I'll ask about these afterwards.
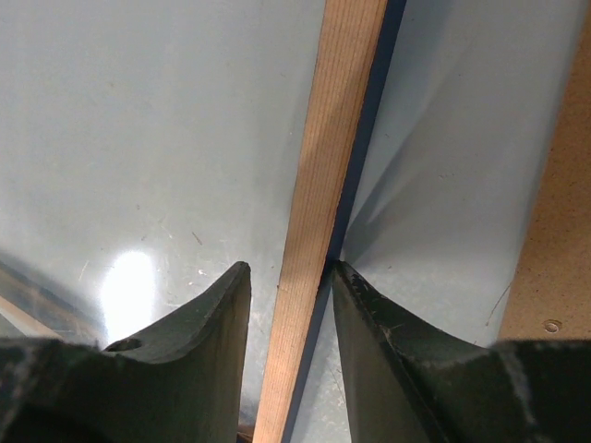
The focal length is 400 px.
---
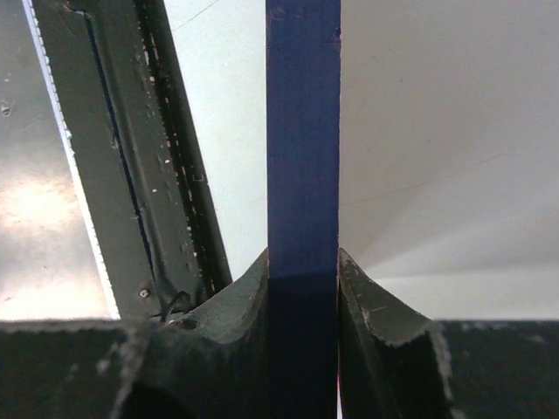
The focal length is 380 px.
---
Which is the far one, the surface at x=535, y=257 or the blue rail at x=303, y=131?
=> surface at x=535, y=257
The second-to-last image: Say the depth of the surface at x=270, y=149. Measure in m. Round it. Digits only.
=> 0.14
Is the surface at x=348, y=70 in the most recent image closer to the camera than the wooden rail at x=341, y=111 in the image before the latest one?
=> nope
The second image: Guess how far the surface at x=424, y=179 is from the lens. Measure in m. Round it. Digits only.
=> 0.42
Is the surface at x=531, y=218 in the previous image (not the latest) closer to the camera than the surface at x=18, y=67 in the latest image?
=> yep
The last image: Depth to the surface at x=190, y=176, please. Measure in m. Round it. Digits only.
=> 0.47
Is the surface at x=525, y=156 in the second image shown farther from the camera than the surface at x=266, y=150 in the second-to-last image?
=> yep
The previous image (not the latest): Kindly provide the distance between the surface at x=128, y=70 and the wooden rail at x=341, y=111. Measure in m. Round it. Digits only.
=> 0.10
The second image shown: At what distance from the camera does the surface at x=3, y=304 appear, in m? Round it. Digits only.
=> 0.51
